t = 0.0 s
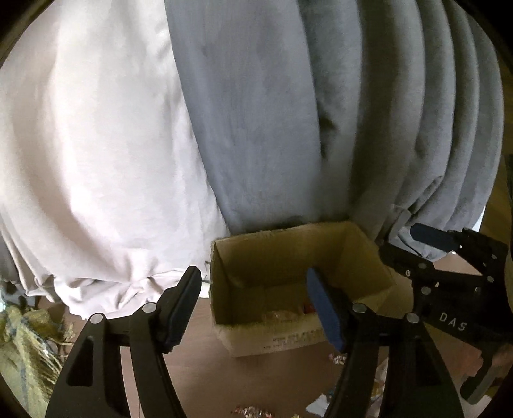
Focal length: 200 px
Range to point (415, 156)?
26.9 cm.
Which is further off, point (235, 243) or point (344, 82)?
Point (235, 243).
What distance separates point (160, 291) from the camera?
38.0 cm.
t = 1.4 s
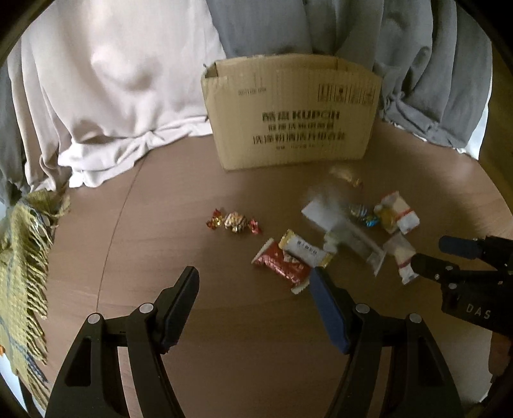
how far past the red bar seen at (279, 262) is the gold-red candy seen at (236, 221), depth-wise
3.6 cm.
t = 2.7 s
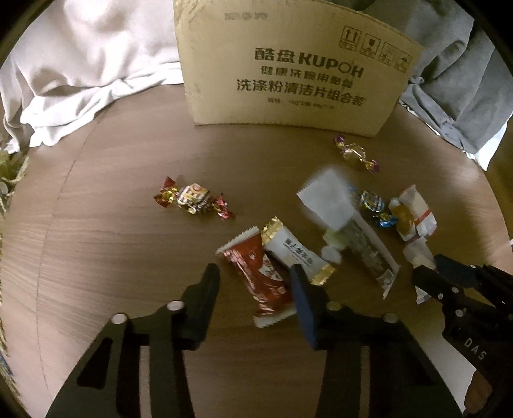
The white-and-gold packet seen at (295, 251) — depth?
13.3 cm.
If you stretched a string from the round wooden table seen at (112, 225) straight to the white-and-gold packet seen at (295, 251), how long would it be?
15.6 cm.
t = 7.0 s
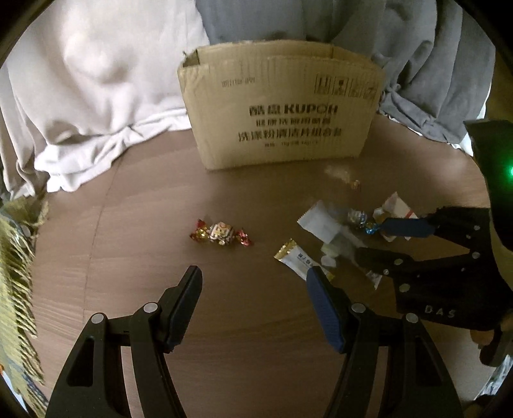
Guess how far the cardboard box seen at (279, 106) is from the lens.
18.6 cm.
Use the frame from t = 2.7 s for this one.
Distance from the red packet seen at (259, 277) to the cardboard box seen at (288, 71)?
17.1 cm.
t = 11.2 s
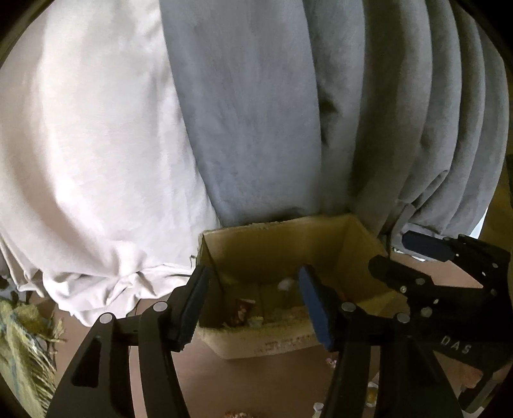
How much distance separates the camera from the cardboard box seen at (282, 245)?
30.0 cm.
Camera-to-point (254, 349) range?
21.4 cm.
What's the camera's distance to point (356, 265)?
28.0 cm.
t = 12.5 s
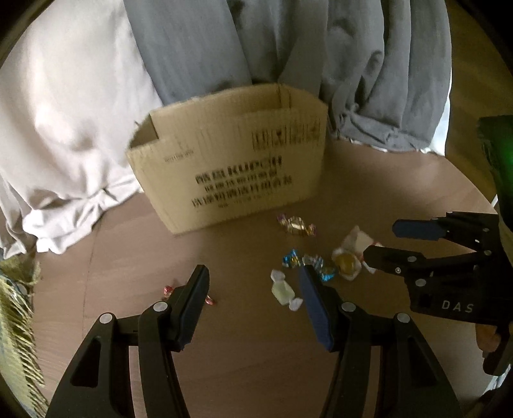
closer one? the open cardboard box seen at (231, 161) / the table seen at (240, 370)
The table.
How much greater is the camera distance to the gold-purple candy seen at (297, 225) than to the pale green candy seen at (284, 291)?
4.7 cm.
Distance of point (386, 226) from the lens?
24.9 cm.
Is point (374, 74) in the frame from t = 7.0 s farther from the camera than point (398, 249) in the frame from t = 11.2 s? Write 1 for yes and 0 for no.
0
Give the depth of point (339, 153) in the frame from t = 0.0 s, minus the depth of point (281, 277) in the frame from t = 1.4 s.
4.0 cm.
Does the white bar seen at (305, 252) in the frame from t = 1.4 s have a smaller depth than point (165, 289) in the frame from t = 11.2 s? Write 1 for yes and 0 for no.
1
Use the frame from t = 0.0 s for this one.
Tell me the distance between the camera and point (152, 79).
15.7 cm.
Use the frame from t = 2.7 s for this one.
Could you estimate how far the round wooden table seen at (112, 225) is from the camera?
14.3 cm.
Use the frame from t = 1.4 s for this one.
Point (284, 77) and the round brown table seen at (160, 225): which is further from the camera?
The round brown table seen at (160, 225).
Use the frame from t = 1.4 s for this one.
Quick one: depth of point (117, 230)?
25.5 cm.
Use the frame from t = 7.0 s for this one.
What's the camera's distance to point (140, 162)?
29.6 cm.
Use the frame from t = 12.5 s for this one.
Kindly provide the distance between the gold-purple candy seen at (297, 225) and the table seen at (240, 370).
18.4 cm.
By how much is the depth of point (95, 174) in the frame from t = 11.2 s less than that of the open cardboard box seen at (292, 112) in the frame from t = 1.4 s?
6.5 cm.
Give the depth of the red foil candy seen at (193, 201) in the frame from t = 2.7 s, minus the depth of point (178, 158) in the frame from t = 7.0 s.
-15.1 cm.
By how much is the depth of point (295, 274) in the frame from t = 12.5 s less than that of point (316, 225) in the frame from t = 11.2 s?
6.3 cm.
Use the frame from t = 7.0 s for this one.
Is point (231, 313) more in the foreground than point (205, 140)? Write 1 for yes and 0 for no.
1
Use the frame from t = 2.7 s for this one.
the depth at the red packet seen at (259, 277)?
11.7 cm.
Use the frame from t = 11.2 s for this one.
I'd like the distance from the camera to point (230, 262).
31.1 cm.
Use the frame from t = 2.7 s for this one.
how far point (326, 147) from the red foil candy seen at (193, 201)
15.0 cm.
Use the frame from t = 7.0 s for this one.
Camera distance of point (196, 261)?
19.5 cm.
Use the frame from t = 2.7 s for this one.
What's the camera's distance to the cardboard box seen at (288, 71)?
13.9 cm.
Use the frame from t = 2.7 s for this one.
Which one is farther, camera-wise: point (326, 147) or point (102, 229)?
Point (326, 147).
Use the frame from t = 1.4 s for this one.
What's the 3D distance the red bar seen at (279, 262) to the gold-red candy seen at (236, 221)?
6.9 cm.
